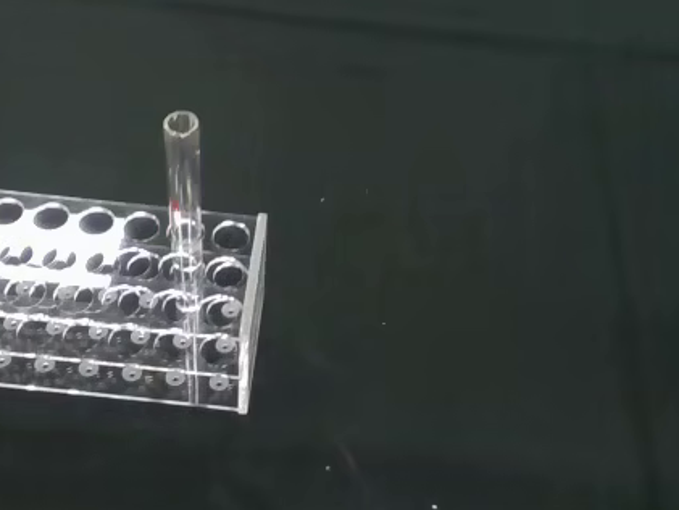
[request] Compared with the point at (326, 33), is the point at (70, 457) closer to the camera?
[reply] yep
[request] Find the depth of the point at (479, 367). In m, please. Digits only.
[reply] 0.555
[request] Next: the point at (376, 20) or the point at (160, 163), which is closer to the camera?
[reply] point at (160, 163)
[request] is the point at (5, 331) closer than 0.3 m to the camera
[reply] nope
